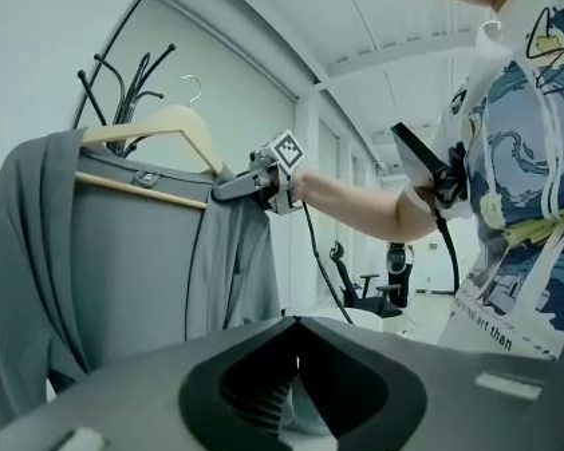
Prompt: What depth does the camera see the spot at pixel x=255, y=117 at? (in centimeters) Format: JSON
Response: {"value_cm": 148.0}

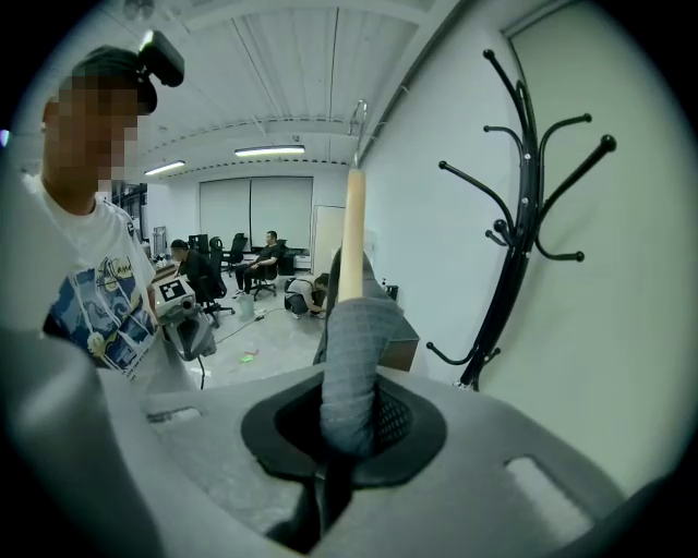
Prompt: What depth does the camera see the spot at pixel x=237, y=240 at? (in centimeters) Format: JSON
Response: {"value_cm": 394.2}

